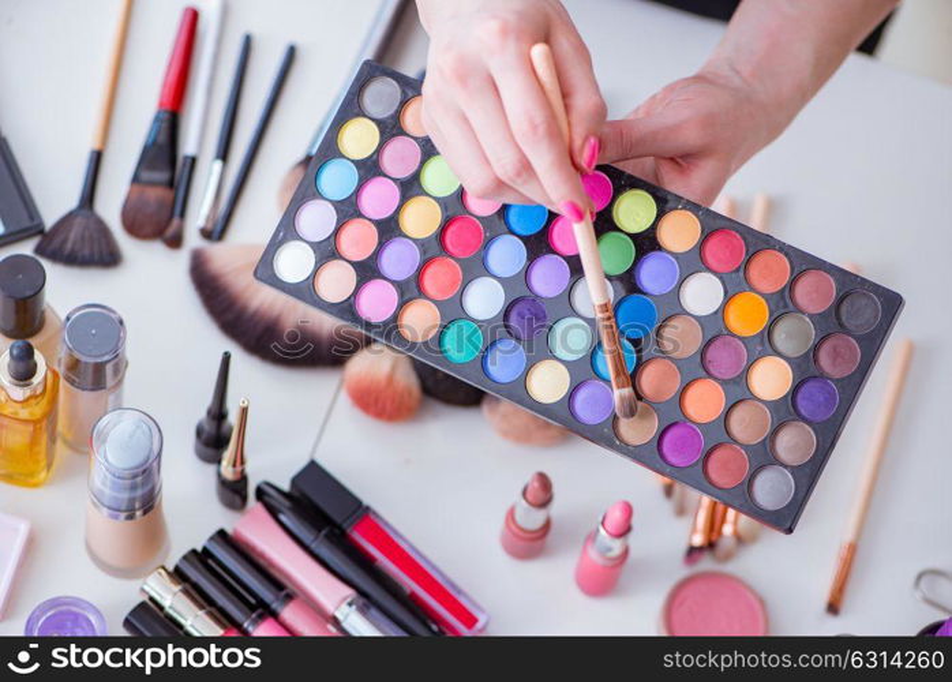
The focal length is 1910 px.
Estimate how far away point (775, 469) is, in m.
0.841
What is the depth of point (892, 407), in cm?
98.4
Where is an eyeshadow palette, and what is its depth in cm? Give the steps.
Pixel: (533, 325)
Edge pixels: (299, 188), (850, 407)
Size in pixels = √((850 − 299)² + (407 − 188)²) = 593 px
Real size ≈ 26.3 cm
Depth = focal length × real size / size in pixels = 1910 × 26.3 / 593 = 84.7 cm
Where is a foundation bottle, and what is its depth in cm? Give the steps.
Pixel: (126, 495)
Edge pixels: (126, 408), (126, 576)
Size in pixels = 576 − 408 = 168 px
Real size ≈ 7.5 cm
Depth = focal length × real size / size in pixels = 1910 × 7.5 / 168 = 85.3 cm
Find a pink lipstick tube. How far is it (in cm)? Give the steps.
Pixel: (310, 576)
Edge pixels: (240, 519), (397, 636)
Size in pixels = √((397 − 240)² + (636 − 519)²) = 196 px
Real size ≈ 9.2 cm
Depth = focal length × real size / size in pixels = 1910 × 9.2 / 196 = 89.7 cm
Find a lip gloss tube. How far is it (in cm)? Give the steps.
Pixel: (390, 551)
Edge pixels: (300, 471), (479, 632)
Size in pixels = √((479 − 300)² + (632 − 471)²) = 241 px
Real size ≈ 11.5 cm
Depth = focal length × real size / size in pixels = 1910 × 11.5 / 241 = 91.1 cm
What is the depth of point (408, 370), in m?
0.949
